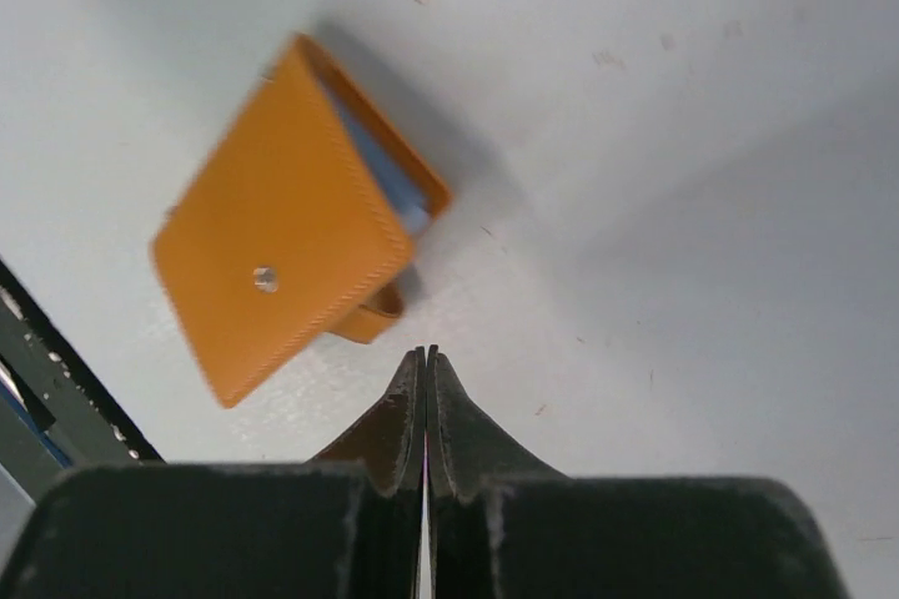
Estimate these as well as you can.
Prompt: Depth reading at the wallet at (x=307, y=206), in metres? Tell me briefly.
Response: Seen from the camera, the wallet at (x=307, y=206) lies at a depth of 0.159 m.

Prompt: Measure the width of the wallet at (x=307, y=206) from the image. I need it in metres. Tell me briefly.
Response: The estimated width of the wallet at (x=307, y=206) is 0.086 m.

